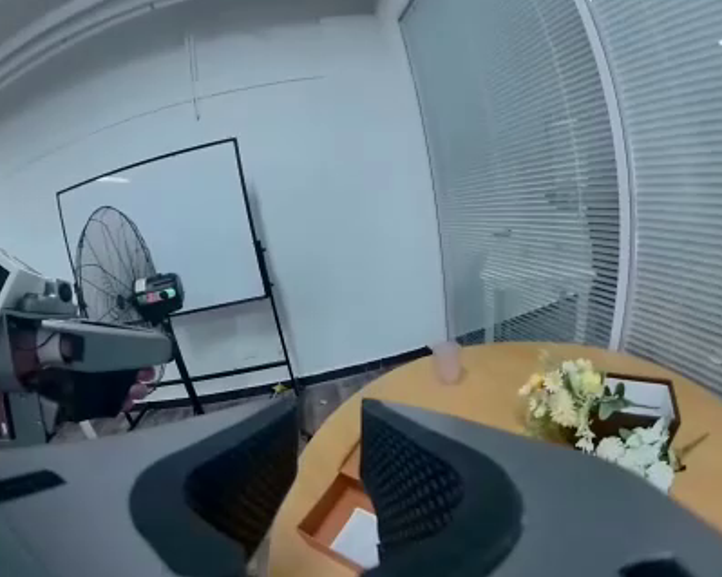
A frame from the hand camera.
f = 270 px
### Relative to the camera, is the surface at (402, 145) nearer than the whiteboard at (163, 237)?
no

### Work out how far the surface at (532, 212) is from the camera's viewpoint.
98 cm

### What's the 3D distance the whiteboard at (163, 237) to the surface at (304, 37)?
168 cm

### If I'm looking through this camera, how far away is the surface at (578, 154)?
71 cm

### Depth to the surface at (304, 37), please.
146 cm

